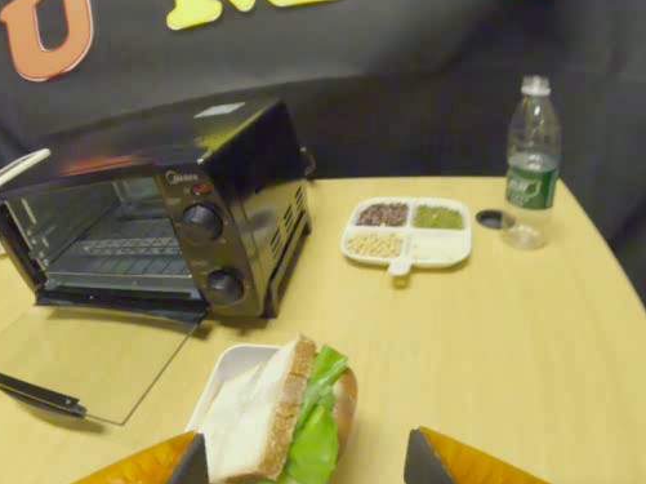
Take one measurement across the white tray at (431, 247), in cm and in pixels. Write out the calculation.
Actual size ≈ 15.6 cm
Edge pixels: (342, 236), (471, 236)
Size in the image = 471 - 342 = 129 px
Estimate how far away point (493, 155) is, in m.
0.652
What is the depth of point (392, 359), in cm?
34.2
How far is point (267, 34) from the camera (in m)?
0.609
